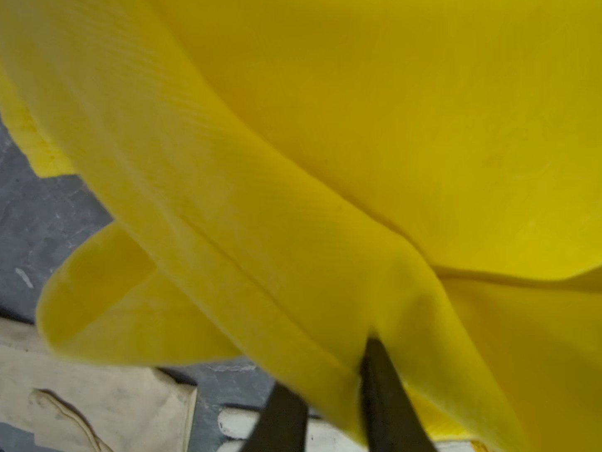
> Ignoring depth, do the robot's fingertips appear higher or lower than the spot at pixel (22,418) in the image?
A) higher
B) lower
A
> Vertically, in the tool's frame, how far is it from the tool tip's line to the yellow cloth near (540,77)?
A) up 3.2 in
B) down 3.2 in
A
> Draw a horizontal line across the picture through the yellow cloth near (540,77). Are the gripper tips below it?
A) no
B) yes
B
